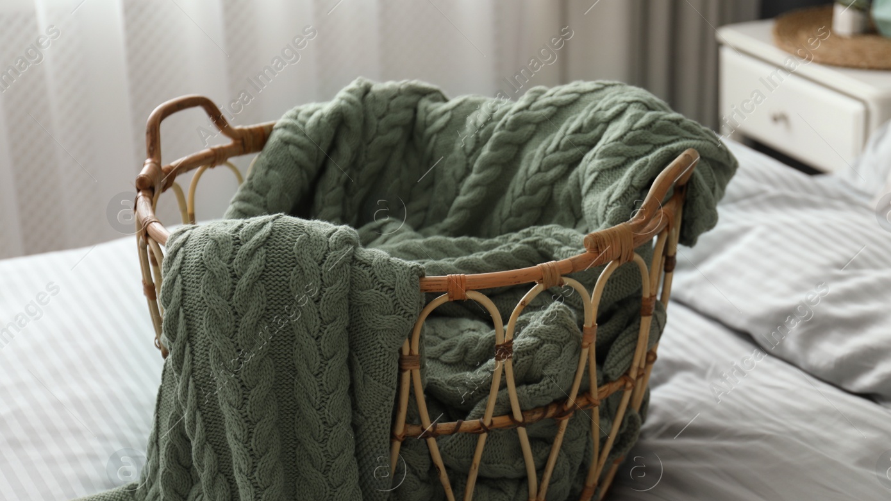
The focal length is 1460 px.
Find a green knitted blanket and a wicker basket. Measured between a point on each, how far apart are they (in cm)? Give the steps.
Green knitted blanket: pixel (347, 326), depth ≈ 125.3 cm
Wicker basket: pixel (410, 353), depth ≈ 125.6 cm
Offset across the image ≈ 5.9 cm
Depth offset = 125.6 - 125.3 = 0.3 cm
Distance = √(offset across the image² + depth offset²) = √(5.9² + 0.3²) = 5.9 cm
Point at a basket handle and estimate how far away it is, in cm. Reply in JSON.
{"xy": [189, 163], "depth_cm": 153.1}
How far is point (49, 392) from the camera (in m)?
1.52
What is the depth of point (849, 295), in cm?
162.7
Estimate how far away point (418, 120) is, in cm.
160.7
